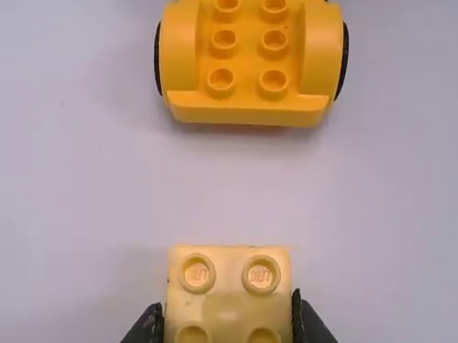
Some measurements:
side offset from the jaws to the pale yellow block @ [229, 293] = Right: 0.3 cm.
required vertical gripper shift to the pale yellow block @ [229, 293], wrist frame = Up: 1.1 cm.
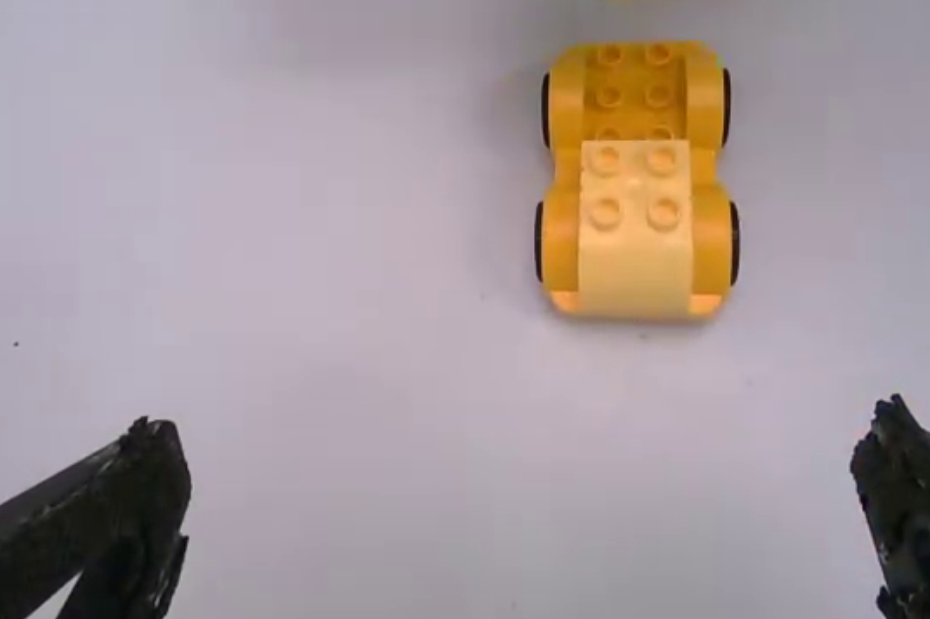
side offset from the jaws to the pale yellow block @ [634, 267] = Right: 3.5 cm.
